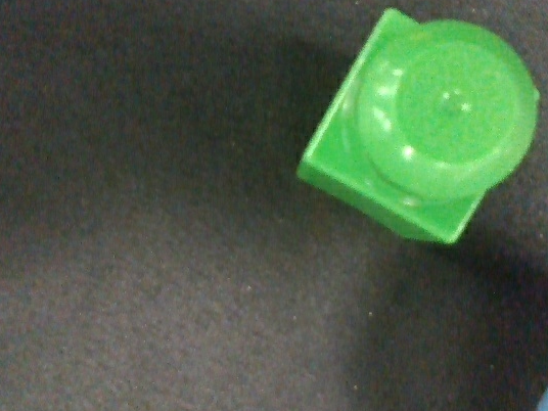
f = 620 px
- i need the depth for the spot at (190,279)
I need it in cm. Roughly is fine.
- Estimated at 15 centimetres.
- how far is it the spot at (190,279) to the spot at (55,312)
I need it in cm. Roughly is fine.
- ~3 centimetres
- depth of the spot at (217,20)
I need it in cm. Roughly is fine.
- The camera is 15 centimetres from the spot at (217,20).
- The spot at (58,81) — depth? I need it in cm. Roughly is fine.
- It's about 15 centimetres away.
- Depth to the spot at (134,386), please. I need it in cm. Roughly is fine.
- Maybe 15 centimetres.
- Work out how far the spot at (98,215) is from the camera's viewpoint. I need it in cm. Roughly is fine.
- Around 15 centimetres.
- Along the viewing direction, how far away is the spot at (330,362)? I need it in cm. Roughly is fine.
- It's about 15 centimetres away.
